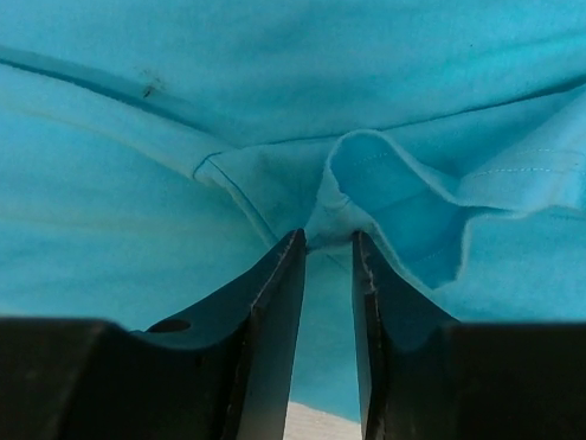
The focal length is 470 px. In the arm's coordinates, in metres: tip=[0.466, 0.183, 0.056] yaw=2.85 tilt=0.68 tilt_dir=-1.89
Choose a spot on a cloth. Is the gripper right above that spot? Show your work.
Cloth: at (208, 77)
Going straight down, the gripper lands at: (328, 231)
Error right in the image ≈ -0.043 m
Error up in the image ≈ 0.052 m
Image right, in the arm's axes = (cos(yaw), sin(yaw)) = (cos(2.85), sin(2.85)) = (-0.958, 0.287)
Image up, in the arm's axes = (-sin(yaw), cos(yaw)) = (-0.287, -0.958)
Move = error right × image right + error up × image up = -0.043 × (-0.958, 0.287) + 0.052 × (-0.287, -0.958) = (0.026, -0.062) m
New position = tip + move = (0.466, 0.183) + (0.026, -0.062) = (0.492, 0.121) m
Length of the move = √(0.026² + (-0.062)²) = 0.067 m
Lined up (within 0.02 m)? 0.067 ≥ 0.02, so no
